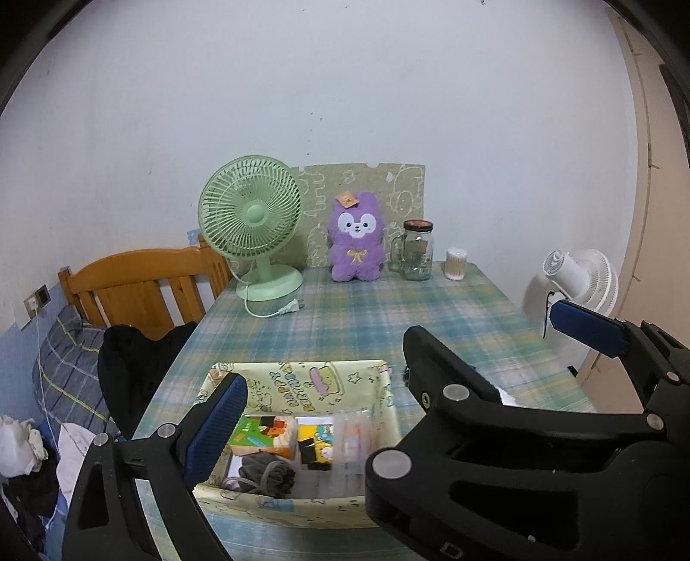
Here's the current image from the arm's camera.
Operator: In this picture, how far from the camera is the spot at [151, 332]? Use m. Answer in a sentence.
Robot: The spot at [151, 332] lies at roughly 0.809 metres from the camera.
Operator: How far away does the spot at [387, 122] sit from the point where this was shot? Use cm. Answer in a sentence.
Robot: Along the camera's viewing axis, the spot at [387, 122] is 55.2 centimetres out.
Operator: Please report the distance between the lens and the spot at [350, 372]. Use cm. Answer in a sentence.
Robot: Seen from the camera, the spot at [350, 372] lies at a depth of 27.2 centimetres.
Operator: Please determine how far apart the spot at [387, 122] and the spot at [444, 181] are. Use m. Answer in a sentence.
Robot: Taking depth into account, the spot at [387, 122] and the spot at [444, 181] are 0.219 metres apart.
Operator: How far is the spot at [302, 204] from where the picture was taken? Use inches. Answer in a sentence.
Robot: The distance from the camera to the spot at [302, 204] is 20.6 inches.
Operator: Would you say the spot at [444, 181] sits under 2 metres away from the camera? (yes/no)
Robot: Yes.
